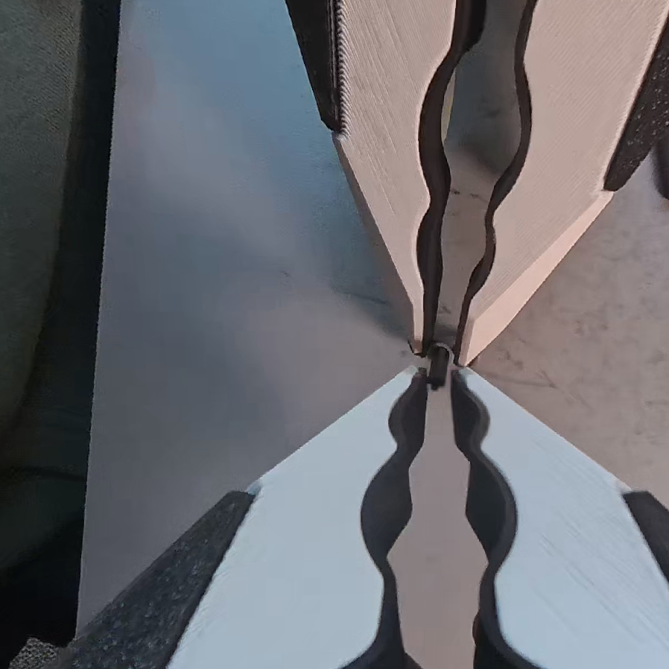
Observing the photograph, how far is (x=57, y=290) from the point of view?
0.199 metres

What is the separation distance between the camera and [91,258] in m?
0.209

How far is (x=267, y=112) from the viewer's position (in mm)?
205

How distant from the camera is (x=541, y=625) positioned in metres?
0.065

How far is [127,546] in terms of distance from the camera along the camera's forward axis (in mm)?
190

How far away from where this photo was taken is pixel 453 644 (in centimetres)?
17.3

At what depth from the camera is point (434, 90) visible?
0.139 metres

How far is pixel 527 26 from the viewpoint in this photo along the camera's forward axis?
0.121 metres

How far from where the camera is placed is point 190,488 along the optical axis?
191 millimetres
